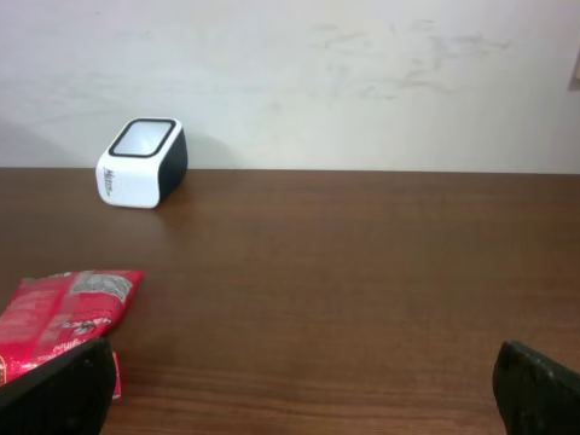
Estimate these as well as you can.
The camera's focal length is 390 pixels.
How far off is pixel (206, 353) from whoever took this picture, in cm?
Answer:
31
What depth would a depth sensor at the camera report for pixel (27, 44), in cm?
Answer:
57
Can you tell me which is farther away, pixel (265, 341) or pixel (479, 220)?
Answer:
pixel (479, 220)
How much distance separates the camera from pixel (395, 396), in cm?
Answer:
27
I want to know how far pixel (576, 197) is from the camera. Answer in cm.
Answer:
52
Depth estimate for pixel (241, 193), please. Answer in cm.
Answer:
56
